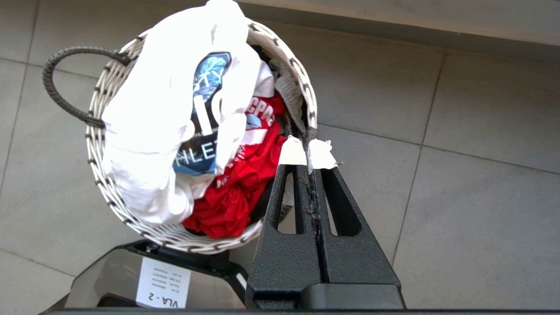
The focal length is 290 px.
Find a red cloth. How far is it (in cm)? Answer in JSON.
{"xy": [220, 219], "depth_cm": 38.4}
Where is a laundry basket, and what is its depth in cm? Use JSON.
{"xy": [169, 235], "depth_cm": 44.2}
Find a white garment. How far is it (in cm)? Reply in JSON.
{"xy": [148, 125], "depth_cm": 28.1}
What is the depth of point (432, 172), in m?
0.653
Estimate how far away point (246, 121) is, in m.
0.387
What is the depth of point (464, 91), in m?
0.636
